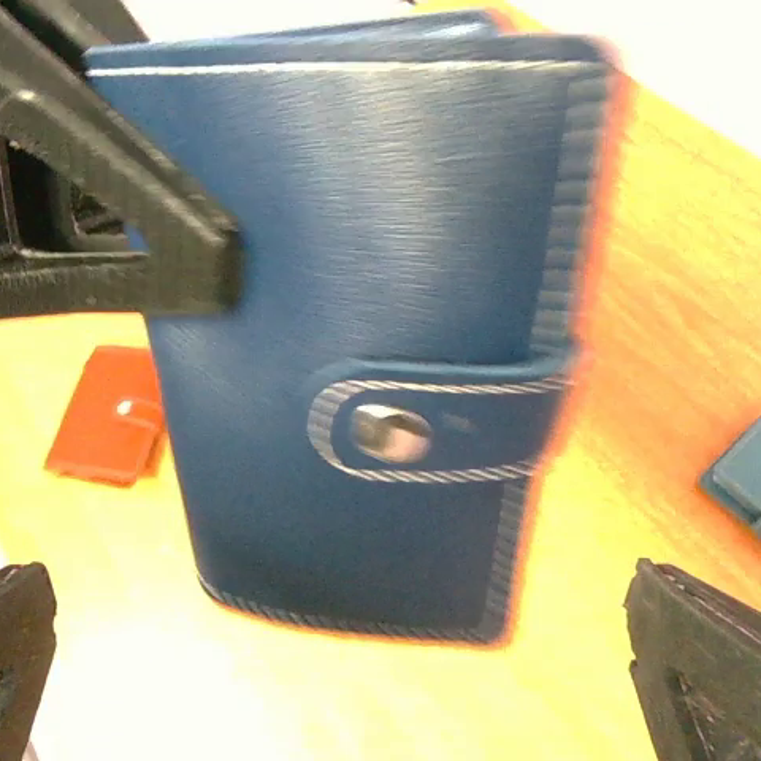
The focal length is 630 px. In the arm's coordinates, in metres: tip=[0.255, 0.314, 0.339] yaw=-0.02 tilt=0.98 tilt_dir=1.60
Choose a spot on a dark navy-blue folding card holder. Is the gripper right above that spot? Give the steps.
Dark navy-blue folding card holder: at (355, 286)
Going straight down, the gripper lands at: (345, 615)
Offset right in the picture ≈ 0.004 m
Offset up in the picture ≈ 0.036 m
Picture right, in the arm's axes = (cos(yaw), sin(yaw)) = (cos(-0.02), sin(-0.02)) = (1.000, -0.020)
Picture up, in the arm's axes = (-sin(yaw), cos(yaw)) = (0.020, 1.000)
Move = offset right × picture right + offset up × picture up = 0.004 × (1.000, -0.020) + 0.036 × (0.020, 1.000) = (0.005, 0.036) m
New position = tip + move = (0.255, 0.314) + (0.005, 0.036) = (0.260, 0.350) m
Length of the move = √(0.005² + 0.036²) = 0.036 m
Lined up (within 0.02 m)? 0.036 ≥ 0.02, so no
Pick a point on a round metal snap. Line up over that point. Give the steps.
Round metal snap: at (387, 433)
Going straight down, the gripper lands at: (345, 615)
Offset right in the picture ≈ 0.008 m
Offset up in the picture ≈ 0.020 m
Picture right, in the arm's axes = (cos(yaw), sin(yaw)) = (cos(-0.02), sin(-0.02)) = (1.000, -0.020)
Picture up, in the arm's axes = (-sin(yaw), cos(yaw)) = (0.020, 1.000)
Move = offset right × picture right + offset up × picture up = 0.008 × (1.000, -0.020) + 0.020 × (0.020, 1.000) = (0.008, 0.020) m
New position = tip + move = (0.255, 0.314) + (0.008, 0.020) = (0.263, 0.334) m
Length of the move = √(0.008² + 0.020²) = 0.022 m
Lined up already (within 0.02 m)? 0.022 ≥ 0.02, so no
